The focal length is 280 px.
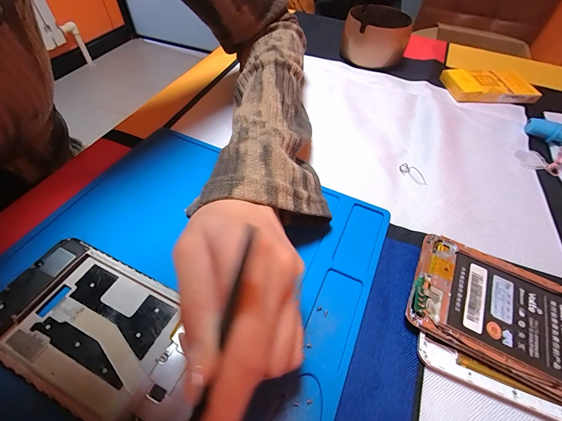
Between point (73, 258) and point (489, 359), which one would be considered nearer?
point (489, 359)

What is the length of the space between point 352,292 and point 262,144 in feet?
0.376

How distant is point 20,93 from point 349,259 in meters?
0.275

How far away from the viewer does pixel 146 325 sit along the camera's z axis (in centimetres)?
16.1

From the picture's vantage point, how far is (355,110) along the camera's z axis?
12.30 inches

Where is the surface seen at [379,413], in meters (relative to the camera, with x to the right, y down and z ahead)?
(0.053, 0.109, 0.148)

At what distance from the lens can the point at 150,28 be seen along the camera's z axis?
2084mm

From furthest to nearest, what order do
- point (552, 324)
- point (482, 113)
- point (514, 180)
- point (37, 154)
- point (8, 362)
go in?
point (482, 113), point (37, 154), point (514, 180), point (552, 324), point (8, 362)

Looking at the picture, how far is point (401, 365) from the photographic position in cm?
15.9

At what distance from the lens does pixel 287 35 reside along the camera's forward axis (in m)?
0.278

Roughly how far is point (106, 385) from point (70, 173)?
17.1cm

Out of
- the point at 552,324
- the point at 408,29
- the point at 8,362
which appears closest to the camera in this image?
the point at 8,362

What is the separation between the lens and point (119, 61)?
2096 mm

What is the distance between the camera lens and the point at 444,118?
0.997 ft

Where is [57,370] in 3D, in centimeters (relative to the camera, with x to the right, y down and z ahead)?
(-11.7, 8.4, 14.5)

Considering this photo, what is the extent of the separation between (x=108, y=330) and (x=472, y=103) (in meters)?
0.421

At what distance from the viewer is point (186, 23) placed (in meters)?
2.034

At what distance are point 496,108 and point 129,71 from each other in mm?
2471

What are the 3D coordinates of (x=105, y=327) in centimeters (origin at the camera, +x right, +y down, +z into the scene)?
(-10.1, 6.8, 15.9)

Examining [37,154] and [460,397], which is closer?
[460,397]

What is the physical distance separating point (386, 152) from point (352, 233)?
0.348 feet

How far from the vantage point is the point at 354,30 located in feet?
1.192
